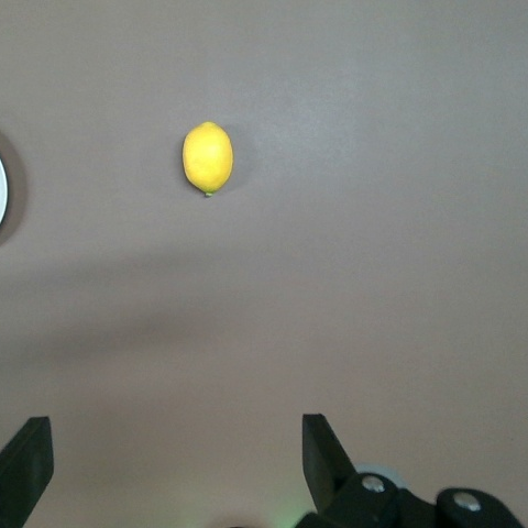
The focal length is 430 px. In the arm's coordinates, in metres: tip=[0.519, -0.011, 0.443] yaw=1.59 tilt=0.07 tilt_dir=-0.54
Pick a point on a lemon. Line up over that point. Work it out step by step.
Lemon: at (207, 153)
Where the gripper would land: (206, 253)
Error right in the image ~ 0.004 m
Error up in the image ~ 0.133 m
Image right, in the arm's axes = (cos(yaw), sin(yaw)) = (cos(1.59), sin(1.59)) = (-0.019, 1.000)
Image up, in the arm's axes = (-sin(yaw), cos(yaw)) = (-1.000, -0.019)
Move = error right * image right + error up * image up = 0.004 * (-0.019, 1.000) + 0.133 * (-1.000, -0.019) = (-0.133, 0.001) m
Target = tip + move = (0.519, -0.011) + (-0.133, 0.001) = (0.386, -0.010) m
Length of the move = sqrt((-0.133)**2 + 0.001**2) = 0.133 m
Already lined up (within 0.02 m)? 0.133 >= 0.02, so no
